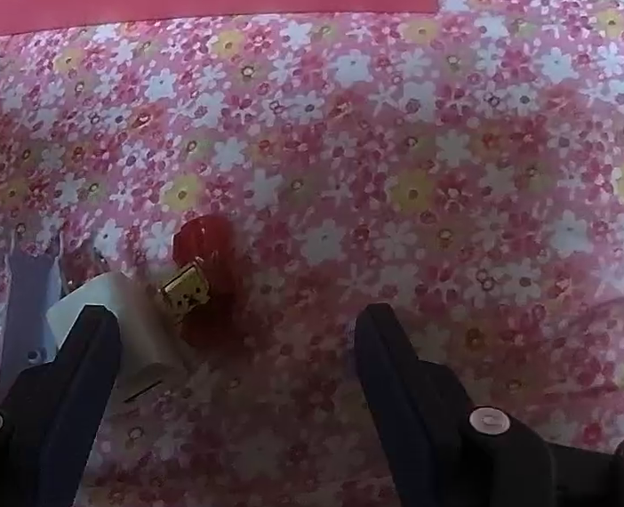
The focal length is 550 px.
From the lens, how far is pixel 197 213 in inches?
6.45

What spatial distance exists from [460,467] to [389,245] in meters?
0.08

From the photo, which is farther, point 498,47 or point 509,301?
point 498,47

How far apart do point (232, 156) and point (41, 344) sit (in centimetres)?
8.5

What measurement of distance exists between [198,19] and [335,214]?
0.10 meters

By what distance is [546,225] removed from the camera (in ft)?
0.47

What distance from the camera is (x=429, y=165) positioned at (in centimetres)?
15.7

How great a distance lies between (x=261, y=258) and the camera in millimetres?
155

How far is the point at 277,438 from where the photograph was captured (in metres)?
0.13

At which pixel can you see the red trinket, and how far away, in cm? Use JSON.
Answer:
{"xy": [208, 280], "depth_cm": 14.2}

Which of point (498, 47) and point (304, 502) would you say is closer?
point (304, 502)

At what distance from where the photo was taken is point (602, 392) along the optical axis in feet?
0.38

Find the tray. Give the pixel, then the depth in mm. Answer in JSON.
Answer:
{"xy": [169, 0], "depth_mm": 185}

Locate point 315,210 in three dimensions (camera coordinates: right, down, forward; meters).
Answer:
(0.001, -0.012, 0.158)

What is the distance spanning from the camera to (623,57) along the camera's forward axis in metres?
0.15

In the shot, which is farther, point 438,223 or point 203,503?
point 438,223

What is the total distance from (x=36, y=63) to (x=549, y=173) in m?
0.20

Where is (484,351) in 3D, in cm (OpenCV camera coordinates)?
(4.4, 2.5, 13.3)

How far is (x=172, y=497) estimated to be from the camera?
0.12 m

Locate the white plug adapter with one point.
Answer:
[123, 317]
